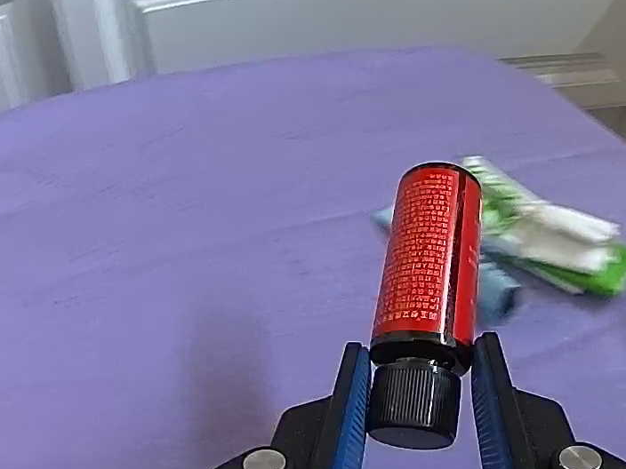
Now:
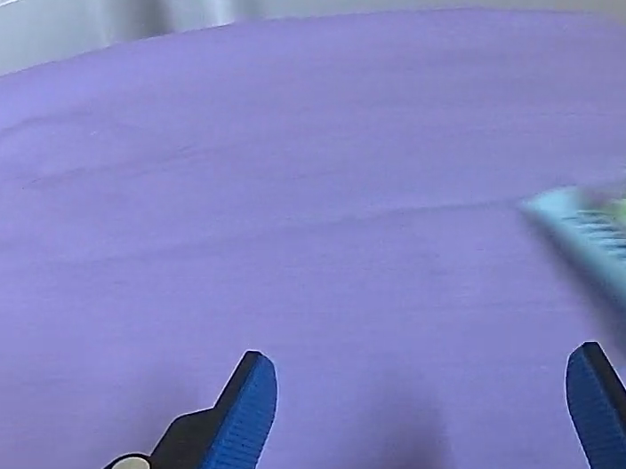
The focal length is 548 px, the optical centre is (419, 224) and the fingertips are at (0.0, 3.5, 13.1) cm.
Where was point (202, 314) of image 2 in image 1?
[121, 330]
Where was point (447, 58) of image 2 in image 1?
[313, 100]
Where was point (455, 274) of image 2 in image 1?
[321, 273]
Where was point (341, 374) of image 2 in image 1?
[229, 365]
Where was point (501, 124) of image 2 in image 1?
[359, 152]
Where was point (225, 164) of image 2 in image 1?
[131, 205]
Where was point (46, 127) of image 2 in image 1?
out of view
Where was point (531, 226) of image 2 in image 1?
[382, 231]
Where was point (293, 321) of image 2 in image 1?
[190, 326]
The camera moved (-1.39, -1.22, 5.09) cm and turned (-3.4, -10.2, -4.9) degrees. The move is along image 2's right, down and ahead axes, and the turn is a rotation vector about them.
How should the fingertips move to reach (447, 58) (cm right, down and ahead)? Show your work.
In image 1: (313, 100)
Lens distortion: too large to triangulate
Estimated depth ≈ 29.3 cm
Right of the camera ≈ 1.5 cm
Down from the camera ≈ -9.2 cm
Offset = (right, down, depth) - fingertips = (1.5, -9.2, 29.3) - (0.0, 3.5, 13.1) = (1.5, -12.7, 16.2) cm
Is that point where the fingertips would close? no
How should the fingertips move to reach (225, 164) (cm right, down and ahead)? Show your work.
In image 1: (131, 205)
Lens distortion: too large to triangulate
Estimated depth ≈ 23.1 cm
Right of the camera ≈ -8.6 cm
Down from the camera ≈ -2.6 cm
Offset = (right, down, depth) - fingertips = (-8.6, -2.6, 23.1) - (0.0, 3.5, 13.1) = (-8.6, -6.1, 10.0) cm
Is that point where the fingertips would close? no
